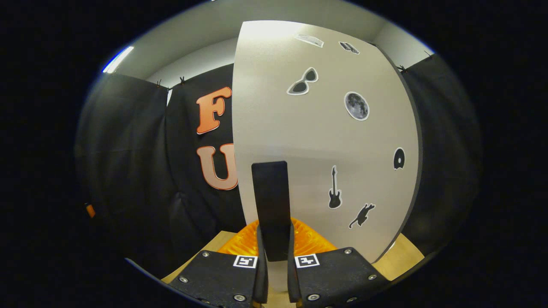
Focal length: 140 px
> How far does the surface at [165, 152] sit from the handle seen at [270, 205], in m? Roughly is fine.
0.98 m.
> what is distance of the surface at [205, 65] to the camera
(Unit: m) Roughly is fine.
0.77 m.
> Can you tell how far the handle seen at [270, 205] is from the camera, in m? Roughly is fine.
0.12 m.
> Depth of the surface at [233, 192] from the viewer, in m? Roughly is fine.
0.70 m.
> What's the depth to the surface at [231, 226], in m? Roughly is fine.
0.73 m.
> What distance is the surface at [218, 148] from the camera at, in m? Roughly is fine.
0.68 m.
